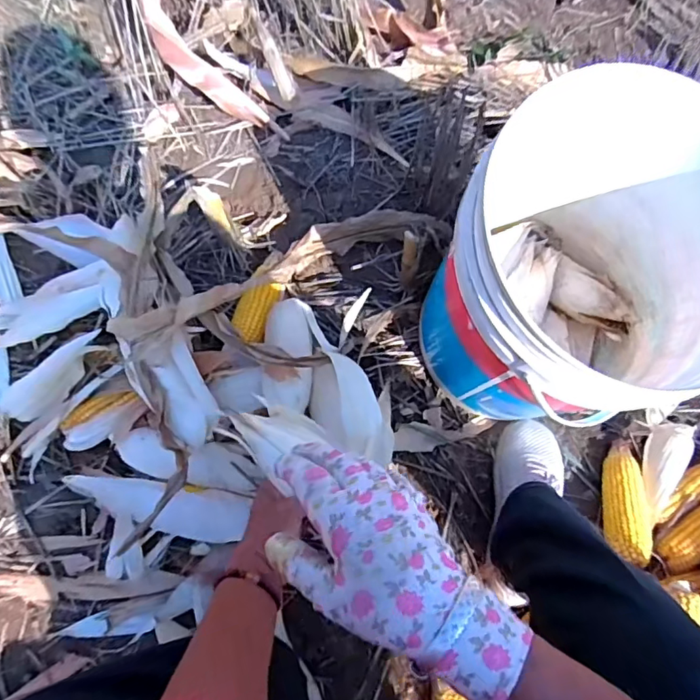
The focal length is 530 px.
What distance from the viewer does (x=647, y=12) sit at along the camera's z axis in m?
1.191

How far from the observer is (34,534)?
2.361 feet

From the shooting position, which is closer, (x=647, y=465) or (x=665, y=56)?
(x=647, y=465)

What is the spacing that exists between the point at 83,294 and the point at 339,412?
0.415m

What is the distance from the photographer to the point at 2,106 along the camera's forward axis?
3.152ft

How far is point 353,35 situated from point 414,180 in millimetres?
347

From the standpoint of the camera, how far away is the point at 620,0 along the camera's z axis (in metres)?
1.217

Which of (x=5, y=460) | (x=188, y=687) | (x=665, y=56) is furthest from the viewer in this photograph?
(x=665, y=56)

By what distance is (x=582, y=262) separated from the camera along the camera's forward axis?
758 mm

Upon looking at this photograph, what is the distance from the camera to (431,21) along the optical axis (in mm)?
1088

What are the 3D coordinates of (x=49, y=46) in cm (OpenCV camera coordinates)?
(-50.8, -51.3, 100.1)

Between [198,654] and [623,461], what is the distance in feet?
2.046

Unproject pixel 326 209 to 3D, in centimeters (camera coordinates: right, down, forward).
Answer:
(-3.4, -23.2, 91.6)

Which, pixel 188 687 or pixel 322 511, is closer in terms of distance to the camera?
pixel 322 511

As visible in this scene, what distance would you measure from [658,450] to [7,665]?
922 mm

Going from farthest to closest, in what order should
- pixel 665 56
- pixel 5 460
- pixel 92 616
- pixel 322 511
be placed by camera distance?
pixel 665 56 → pixel 5 460 → pixel 92 616 → pixel 322 511

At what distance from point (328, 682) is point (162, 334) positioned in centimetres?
48.3

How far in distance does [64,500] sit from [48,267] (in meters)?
0.364

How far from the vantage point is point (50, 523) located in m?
0.729

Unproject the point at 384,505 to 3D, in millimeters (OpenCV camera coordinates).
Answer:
(21, 90, 293)

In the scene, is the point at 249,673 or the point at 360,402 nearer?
the point at 249,673

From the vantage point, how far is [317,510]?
0.972ft

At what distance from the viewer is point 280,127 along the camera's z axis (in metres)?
0.966
